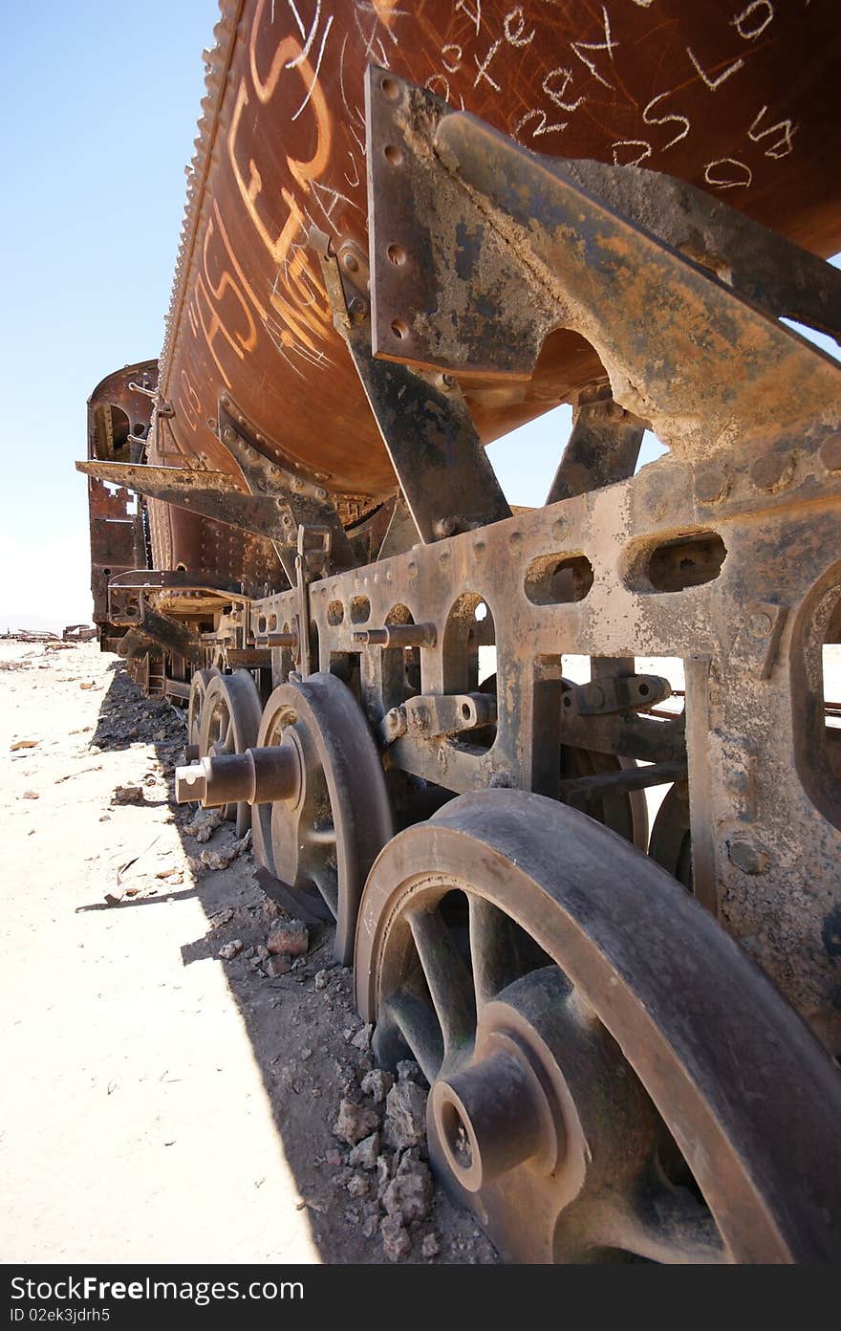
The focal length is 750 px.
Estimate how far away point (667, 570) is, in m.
1.704
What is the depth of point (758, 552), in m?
0.974
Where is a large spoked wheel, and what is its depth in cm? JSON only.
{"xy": [325, 803], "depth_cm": 221.1}
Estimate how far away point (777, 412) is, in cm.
94.8
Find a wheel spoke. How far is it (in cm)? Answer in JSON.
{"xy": [444, 978], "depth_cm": 142.6}
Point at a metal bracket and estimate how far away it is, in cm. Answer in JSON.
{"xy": [417, 422], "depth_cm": 175.5}
